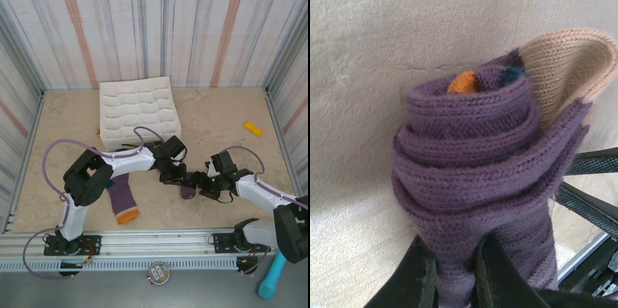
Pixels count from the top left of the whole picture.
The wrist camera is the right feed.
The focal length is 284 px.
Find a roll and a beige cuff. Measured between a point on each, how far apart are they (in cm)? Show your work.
Roll: at (470, 156), depth ≈ 6.7 cm
Beige cuff: at (576, 68), depth ≈ 8.2 cm
Difference across the image ≈ 4.0 cm
Depth difference = 8.2 − 6.7 = 1.5 cm
Total distance = √(difference across the image² + depth difference²) = √(4.0² + 1.5²) = 4.3 cm
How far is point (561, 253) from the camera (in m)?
0.229
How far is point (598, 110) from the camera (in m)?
0.170
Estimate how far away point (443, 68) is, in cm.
9.8
